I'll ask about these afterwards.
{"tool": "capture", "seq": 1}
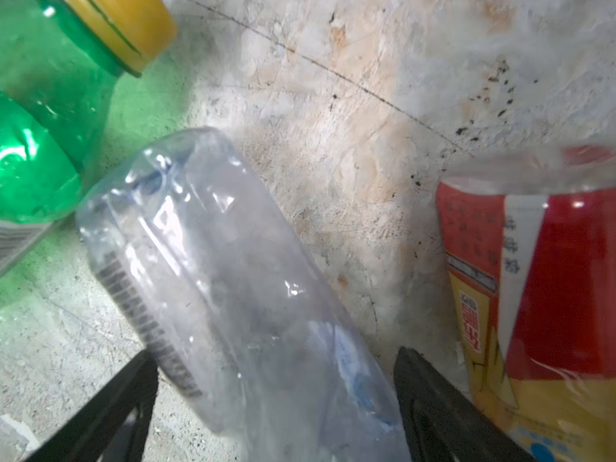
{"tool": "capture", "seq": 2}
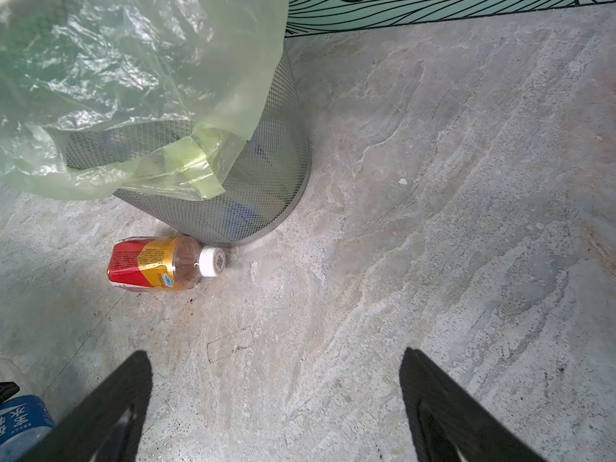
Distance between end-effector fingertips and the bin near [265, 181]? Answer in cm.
Approx. 20.4 cm.
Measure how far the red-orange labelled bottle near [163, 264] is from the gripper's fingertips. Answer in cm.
Approx. 24.3 cm.
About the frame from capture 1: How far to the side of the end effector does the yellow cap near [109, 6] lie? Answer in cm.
Left 4.1 cm.
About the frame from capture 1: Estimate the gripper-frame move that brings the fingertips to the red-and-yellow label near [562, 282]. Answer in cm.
Right 7.7 cm, up 3.7 cm, back 0.3 cm.
